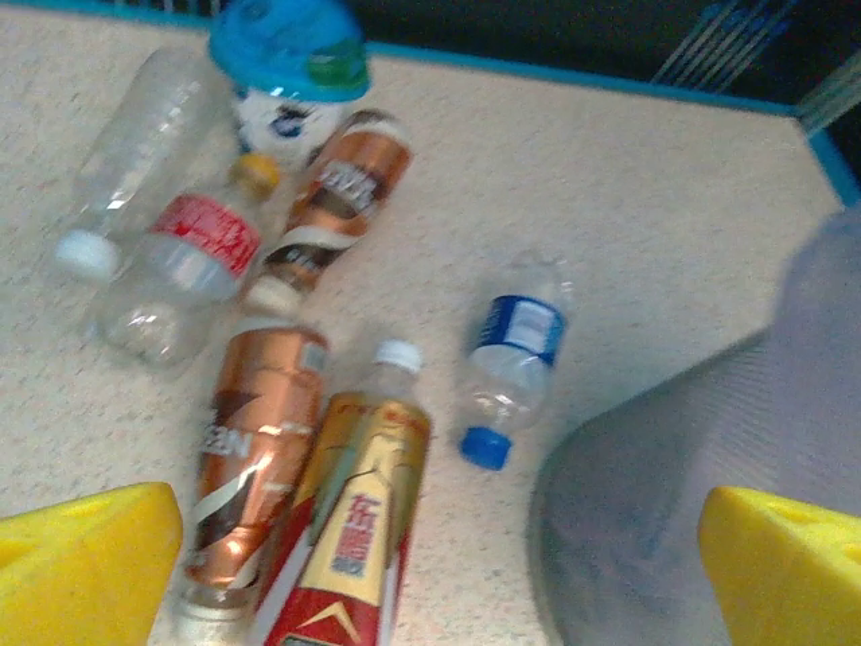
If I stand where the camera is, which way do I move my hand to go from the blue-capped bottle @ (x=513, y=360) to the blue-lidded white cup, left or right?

left

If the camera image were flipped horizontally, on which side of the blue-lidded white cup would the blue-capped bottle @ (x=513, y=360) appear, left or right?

left

